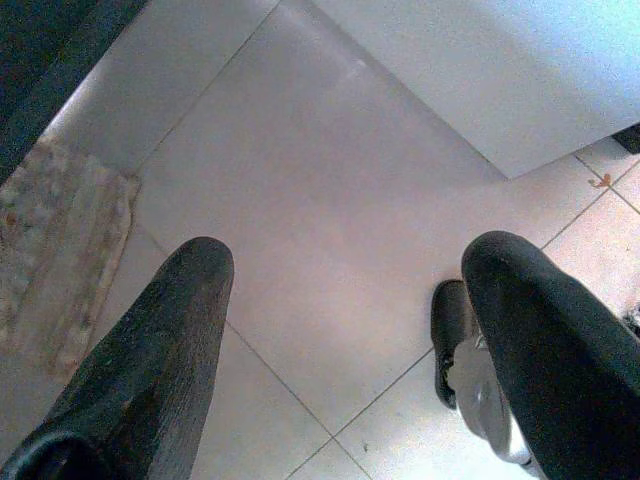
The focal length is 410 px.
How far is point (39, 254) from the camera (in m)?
0.706
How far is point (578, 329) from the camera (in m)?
0.065
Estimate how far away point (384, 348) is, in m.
0.641
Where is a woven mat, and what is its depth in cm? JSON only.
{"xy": [50, 260], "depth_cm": 70.6}
